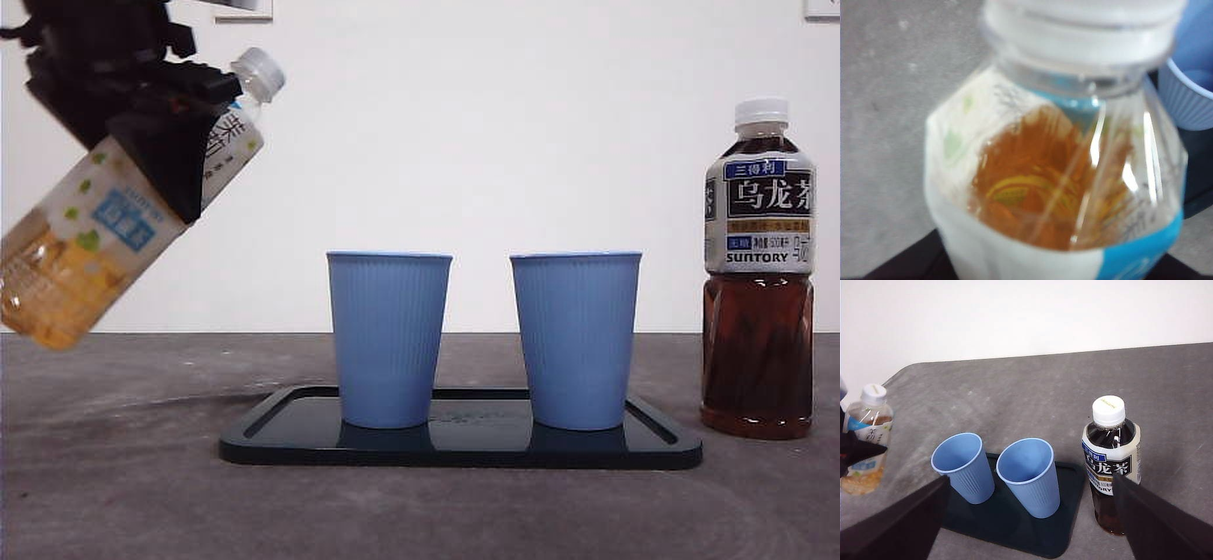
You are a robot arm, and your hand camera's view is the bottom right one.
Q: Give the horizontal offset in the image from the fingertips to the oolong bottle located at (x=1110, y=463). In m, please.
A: Right: 0.080 metres.
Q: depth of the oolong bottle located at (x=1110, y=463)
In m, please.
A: 0.267 metres.
